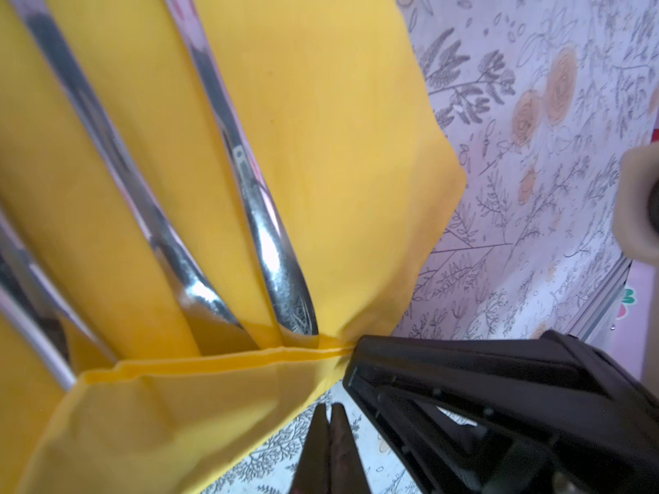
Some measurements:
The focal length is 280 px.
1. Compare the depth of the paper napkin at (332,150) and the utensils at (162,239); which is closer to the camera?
Should be the utensils.
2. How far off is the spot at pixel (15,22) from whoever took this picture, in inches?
Looks like 1.9 in.
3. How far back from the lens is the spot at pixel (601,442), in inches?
About 2.6 in from the camera.
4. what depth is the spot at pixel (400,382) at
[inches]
3.8 in, roughly.
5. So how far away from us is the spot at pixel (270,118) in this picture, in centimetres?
7.5 cm.
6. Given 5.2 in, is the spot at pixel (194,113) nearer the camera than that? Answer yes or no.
Yes
